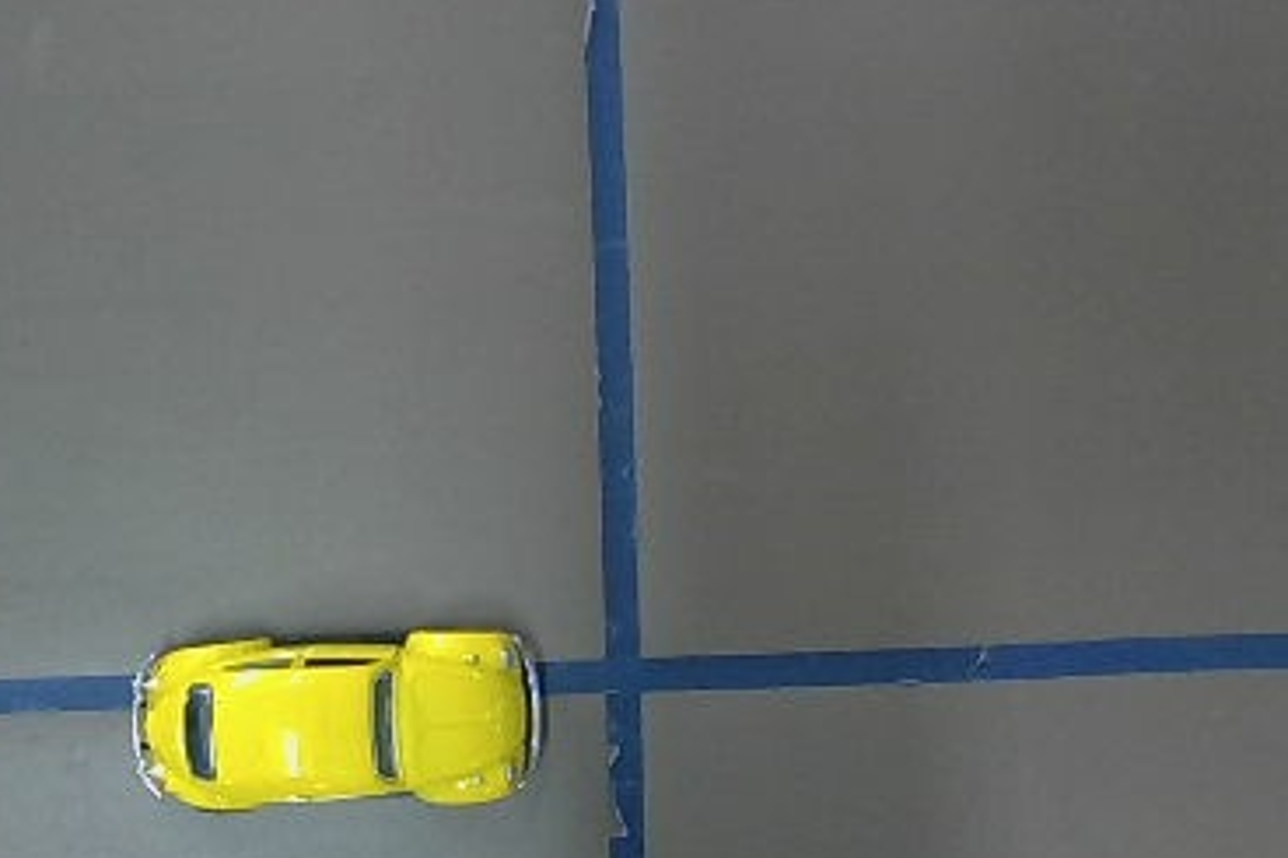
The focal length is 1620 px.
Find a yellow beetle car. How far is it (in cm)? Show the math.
Position in the image: (243, 723)
Edge pixels: (134, 722), (540, 716)
Size in pixels = √((540 − 134)² + (722 − 716)²) = 406 px
Physical size ≈ 11.4 cm
Distance from the camera = focal length × physical size ÷ size in pixels = 1620 × 11.4 ÷ 406 = 45.5 cm
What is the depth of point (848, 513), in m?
0.460
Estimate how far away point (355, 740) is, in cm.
43.6
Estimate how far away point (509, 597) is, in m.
0.465
